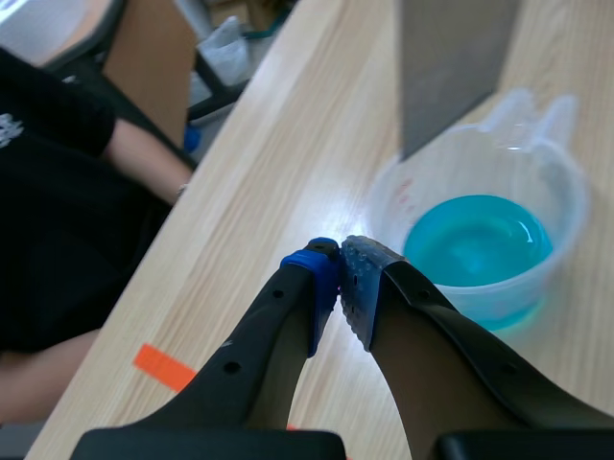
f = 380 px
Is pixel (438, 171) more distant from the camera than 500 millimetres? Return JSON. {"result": false}
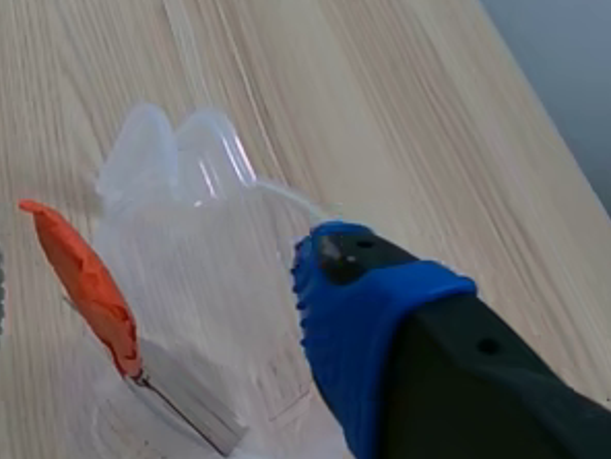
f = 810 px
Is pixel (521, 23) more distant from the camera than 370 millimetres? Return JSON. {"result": true}
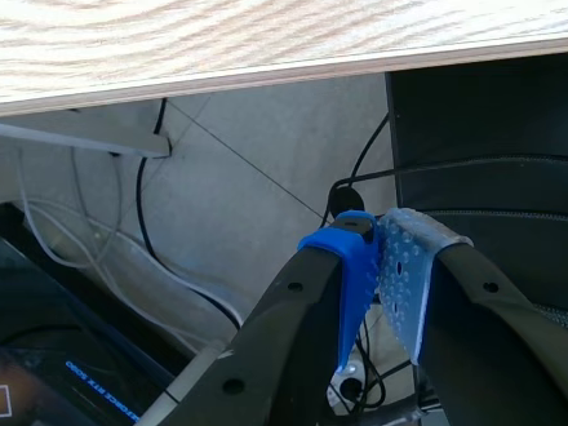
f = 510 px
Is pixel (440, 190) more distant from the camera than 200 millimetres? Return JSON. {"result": true}
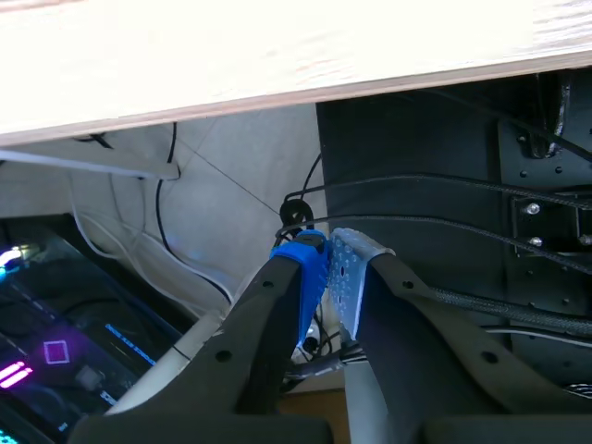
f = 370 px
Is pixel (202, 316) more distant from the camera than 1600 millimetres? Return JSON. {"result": false}
